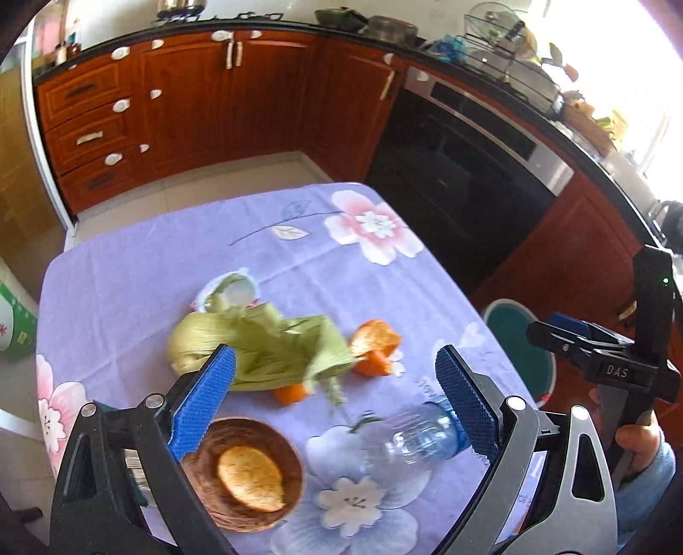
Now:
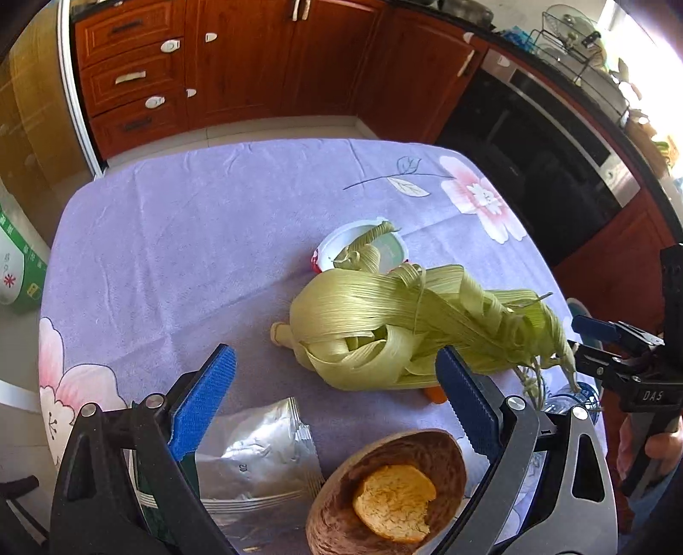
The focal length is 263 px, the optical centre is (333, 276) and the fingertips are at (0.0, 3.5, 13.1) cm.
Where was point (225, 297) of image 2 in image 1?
[145, 334]
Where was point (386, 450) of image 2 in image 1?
[235, 433]
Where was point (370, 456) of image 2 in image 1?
[224, 437]
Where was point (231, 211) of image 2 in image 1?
[150, 274]
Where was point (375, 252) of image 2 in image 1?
[222, 298]
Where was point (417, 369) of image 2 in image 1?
[252, 378]
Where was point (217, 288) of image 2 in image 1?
[140, 328]
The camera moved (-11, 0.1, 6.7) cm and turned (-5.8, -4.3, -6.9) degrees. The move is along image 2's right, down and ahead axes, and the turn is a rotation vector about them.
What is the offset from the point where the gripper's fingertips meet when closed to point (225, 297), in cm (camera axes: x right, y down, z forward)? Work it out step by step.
Match in image 1: (145, 334)
Lens distortion: too large to triangulate
Estimated depth ≈ 16.8 cm
Right of the camera ≈ -7.4 cm
Down from the camera ≈ 1.4 cm
Offset = (right, down, depth) − fingertips = (-7.4, 1.4, 16.8) − (0.0, 3.5, 13.1) = (-7.4, -2.1, 3.7) cm
If I closed now, would that point be between the fingertips? no
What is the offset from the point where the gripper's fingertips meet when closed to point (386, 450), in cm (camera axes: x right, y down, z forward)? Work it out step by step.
Match in image 1: (235, 433)
Lens distortion: too large to triangulate
Estimated depth ≈ 12.0 cm
Right of the camera ≈ 2.9 cm
Down from the camera ≈ 9.6 cm
Offset = (right, down, depth) − fingertips = (2.9, 9.6, 12.0) − (0.0, 3.5, 13.1) = (2.9, 6.1, -1.1) cm
If I closed now, would that point be between the fingertips? no
